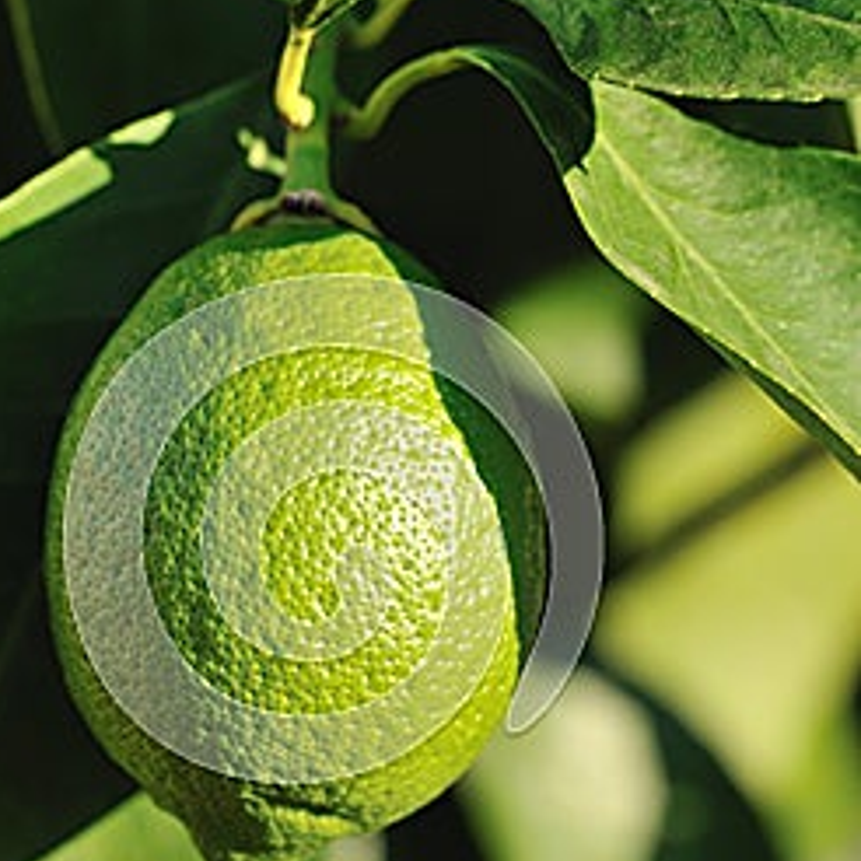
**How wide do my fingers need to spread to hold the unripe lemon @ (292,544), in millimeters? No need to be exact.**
53

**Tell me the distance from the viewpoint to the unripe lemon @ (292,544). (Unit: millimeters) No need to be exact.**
416

